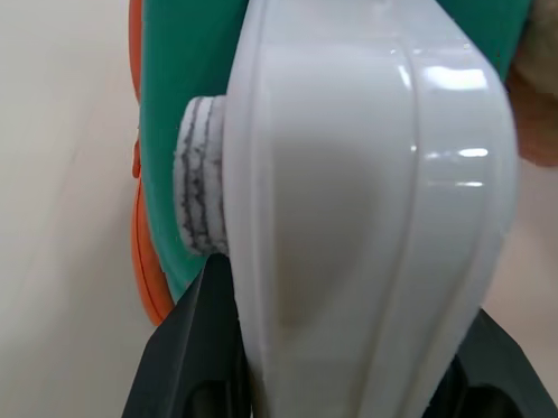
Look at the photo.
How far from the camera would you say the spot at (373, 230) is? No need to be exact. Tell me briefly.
About 2 in from the camera.
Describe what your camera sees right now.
A glossy white object with rounded edges fills the middle of the view, very close to the camera, with a white and grey striped round piece sticking out on its left. Behind it is something green, with an orange item along the left and a blurry brownish item at the right, all on a pale surface. Black gripper fingers show at the bottom on either side of the white object.
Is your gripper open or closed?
The black fingers are spread apart, so the gripper looks open.
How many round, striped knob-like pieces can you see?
Just one.
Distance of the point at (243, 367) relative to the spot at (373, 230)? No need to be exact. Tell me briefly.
Looks like 1 in.
